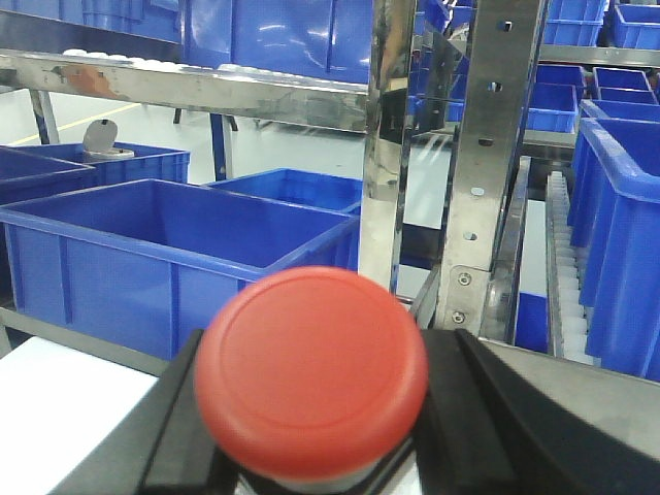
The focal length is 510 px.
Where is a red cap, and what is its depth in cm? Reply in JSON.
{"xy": [312, 370], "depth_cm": 8.1}
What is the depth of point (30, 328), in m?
0.808
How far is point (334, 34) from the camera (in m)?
0.865
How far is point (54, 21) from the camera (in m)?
0.840
